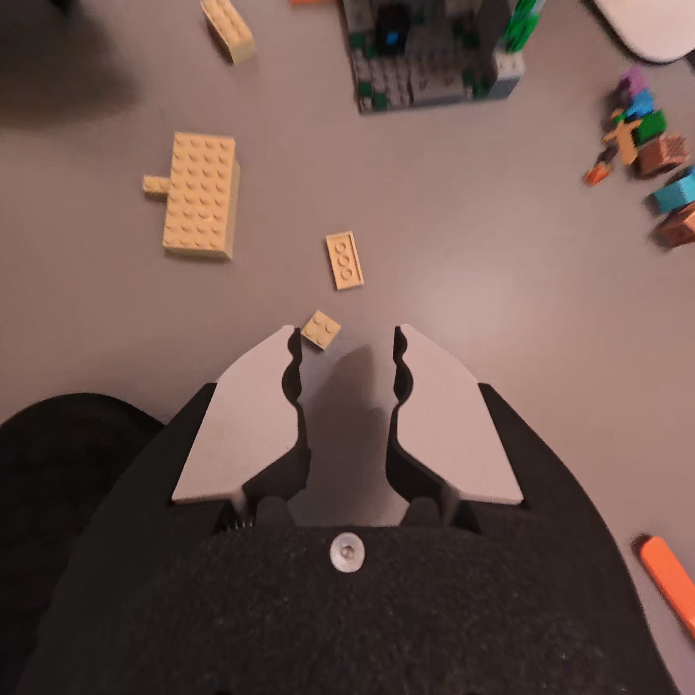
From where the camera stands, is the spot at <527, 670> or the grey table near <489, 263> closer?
The spot at <527, 670>, by the look of it.
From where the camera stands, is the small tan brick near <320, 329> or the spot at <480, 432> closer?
The spot at <480, 432>, by the look of it.
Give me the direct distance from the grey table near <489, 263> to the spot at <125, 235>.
Looks like 21.6 cm.
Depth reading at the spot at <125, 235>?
Looks like 16.9 cm.
